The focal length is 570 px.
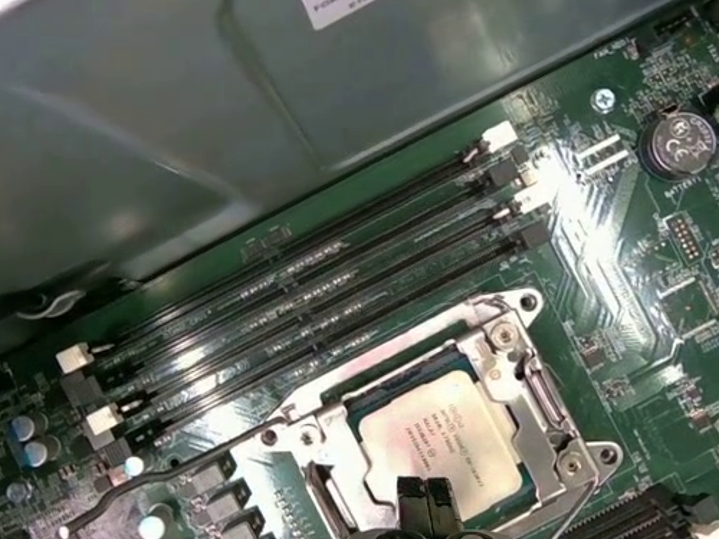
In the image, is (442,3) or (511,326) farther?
(511,326)

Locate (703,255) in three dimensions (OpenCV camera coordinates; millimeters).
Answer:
(111, -5, 178)

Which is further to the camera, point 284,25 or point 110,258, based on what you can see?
point 110,258

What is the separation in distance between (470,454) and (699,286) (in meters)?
0.092

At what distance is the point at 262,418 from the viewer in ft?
0.607

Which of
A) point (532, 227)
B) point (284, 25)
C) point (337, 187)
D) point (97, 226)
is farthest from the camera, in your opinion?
point (337, 187)

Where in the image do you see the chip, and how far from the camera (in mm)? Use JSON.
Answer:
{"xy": [442, 427], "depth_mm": 174}

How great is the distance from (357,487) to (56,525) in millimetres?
101

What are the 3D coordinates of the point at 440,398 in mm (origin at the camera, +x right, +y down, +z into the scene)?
(25, 40, 174)

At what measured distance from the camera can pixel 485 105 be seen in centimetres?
18.3

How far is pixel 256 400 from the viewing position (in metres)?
0.185

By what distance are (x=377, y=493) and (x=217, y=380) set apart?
2.44 inches

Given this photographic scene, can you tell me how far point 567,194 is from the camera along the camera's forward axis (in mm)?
181

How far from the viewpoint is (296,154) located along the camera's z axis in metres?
0.146

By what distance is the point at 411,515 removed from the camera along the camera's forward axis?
12.6 centimetres

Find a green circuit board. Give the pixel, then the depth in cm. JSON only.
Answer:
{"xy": [673, 293], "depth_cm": 17.9}

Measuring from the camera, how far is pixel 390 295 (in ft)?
0.597

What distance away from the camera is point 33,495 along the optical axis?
7.45 inches

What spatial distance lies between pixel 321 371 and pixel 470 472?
56 mm
